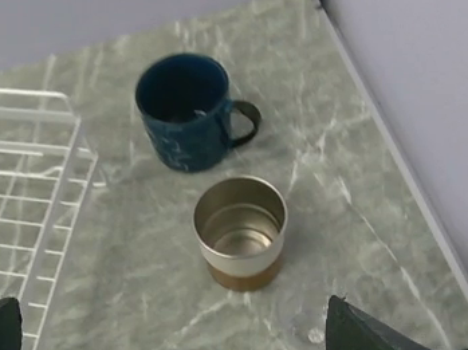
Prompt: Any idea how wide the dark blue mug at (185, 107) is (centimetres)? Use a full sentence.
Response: The breadth of the dark blue mug at (185, 107) is about 8.9 cm.

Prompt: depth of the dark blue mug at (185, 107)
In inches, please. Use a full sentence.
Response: The dark blue mug at (185, 107) is at a depth of 21.8 in.

